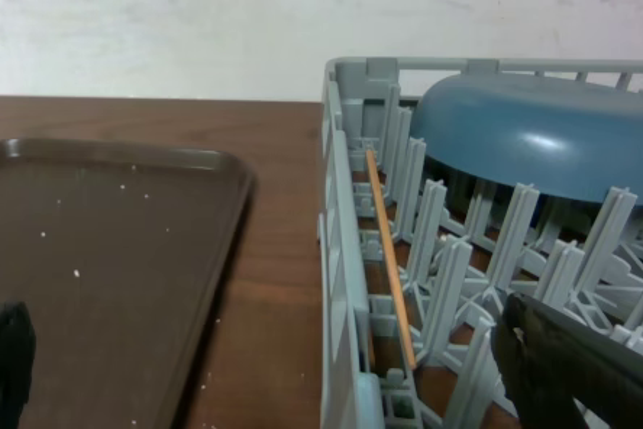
- the light-blue dish seen at (574, 138) z distance from camera: 286 mm
- forward gripper travel left to the brown tray seen at (78, 226): 266 mm
- the light-blue dish seen at (574, 138) side-to-side offset from the jaws: Right by 194 mm
- the brown tray seen at (78, 226) horizontal side vs hand: Left
